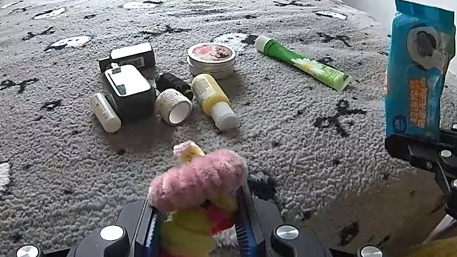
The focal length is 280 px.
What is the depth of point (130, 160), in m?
0.261
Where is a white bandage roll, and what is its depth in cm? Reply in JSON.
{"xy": [173, 106], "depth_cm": 29.1}
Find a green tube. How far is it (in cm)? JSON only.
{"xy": [328, 75], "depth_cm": 37.8}
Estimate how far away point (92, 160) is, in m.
0.257
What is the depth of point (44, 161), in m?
0.252
